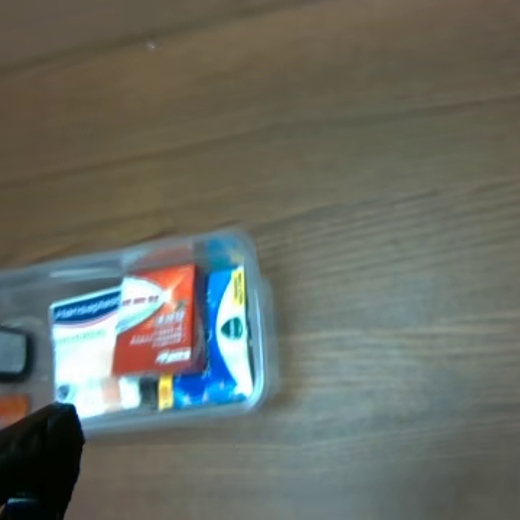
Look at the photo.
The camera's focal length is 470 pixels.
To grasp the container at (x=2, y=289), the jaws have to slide left.
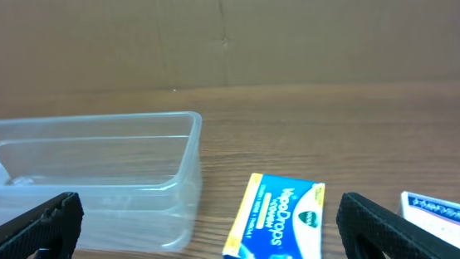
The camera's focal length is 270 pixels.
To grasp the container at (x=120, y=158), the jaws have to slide left.
